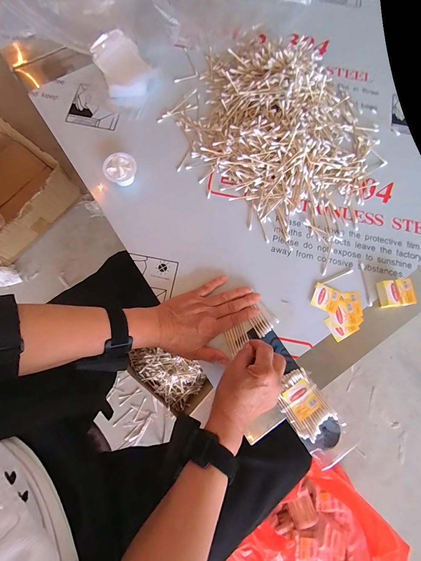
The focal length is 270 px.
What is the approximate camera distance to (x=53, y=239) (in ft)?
2.906

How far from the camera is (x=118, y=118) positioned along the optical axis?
0.501m

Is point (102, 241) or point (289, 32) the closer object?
point (289, 32)

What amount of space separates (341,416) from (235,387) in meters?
0.642

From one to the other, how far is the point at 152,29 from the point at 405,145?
0.538 metres

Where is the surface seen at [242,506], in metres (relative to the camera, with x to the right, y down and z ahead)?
(0.043, 0.303, 0.363)

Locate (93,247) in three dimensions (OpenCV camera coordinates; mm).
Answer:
(-390, -112, 904)

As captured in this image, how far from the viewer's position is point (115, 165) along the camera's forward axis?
17.55 inches

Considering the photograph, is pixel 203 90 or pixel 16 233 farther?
pixel 16 233

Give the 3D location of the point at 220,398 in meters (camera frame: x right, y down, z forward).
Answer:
(0.013, 0.146, 0.335)

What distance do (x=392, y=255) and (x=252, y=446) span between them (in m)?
0.381

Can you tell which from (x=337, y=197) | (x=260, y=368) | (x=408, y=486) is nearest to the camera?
(x=260, y=368)

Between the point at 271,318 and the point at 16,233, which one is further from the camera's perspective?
the point at 16,233

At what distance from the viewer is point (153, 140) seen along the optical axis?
0.497m

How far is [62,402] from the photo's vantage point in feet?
1.244

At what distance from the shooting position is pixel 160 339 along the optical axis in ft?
1.223

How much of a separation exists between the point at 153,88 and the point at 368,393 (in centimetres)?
96.4

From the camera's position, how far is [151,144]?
1.625 ft

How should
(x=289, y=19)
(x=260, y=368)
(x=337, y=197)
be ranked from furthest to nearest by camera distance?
(x=289, y=19), (x=337, y=197), (x=260, y=368)

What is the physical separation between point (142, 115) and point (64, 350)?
0.437 meters

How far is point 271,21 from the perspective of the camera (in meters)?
0.547

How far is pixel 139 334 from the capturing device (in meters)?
0.357

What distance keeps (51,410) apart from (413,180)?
27.72 inches
